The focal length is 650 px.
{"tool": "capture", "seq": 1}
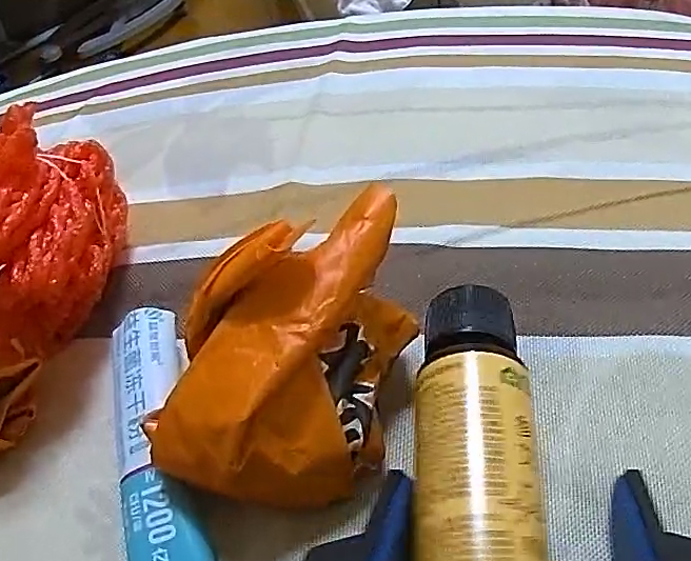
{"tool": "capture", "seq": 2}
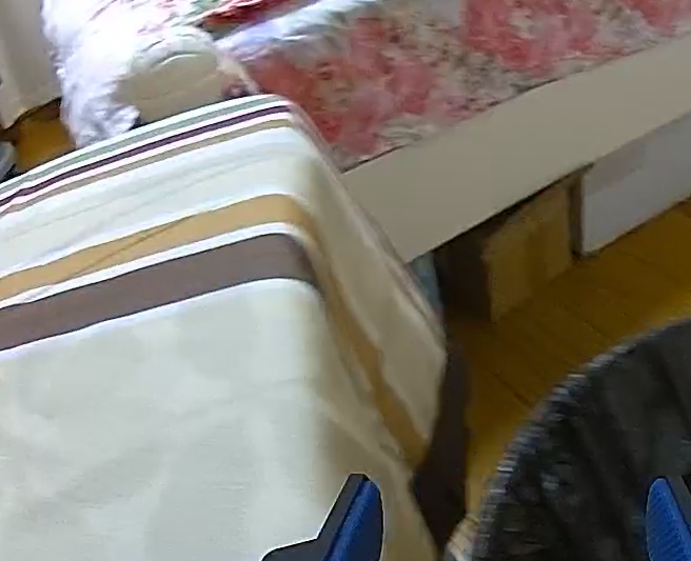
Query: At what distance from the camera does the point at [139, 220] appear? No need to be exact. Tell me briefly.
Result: It's roughly 31 centimetres from the lens.
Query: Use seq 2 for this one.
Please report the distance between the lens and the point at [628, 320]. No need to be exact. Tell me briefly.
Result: The camera is 101 centimetres from the point at [628, 320].
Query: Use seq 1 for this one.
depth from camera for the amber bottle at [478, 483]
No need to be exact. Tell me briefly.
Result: Roughly 10 centimetres.
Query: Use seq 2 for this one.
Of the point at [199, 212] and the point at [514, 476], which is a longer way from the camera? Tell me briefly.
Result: The point at [199, 212] is more distant.
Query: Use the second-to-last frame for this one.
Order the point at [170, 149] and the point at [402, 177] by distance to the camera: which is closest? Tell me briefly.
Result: The point at [402, 177], it seems.
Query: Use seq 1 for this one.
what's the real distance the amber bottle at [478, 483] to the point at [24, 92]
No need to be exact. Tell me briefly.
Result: My estimate is 37 centimetres.
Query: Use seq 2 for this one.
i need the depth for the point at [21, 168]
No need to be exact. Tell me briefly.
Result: Around 233 centimetres.
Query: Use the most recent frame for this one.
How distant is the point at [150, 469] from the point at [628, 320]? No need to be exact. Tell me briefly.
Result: About 99 centimetres, straight-line.
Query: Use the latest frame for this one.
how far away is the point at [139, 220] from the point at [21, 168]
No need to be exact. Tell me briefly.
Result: Straight line: 240 centimetres.
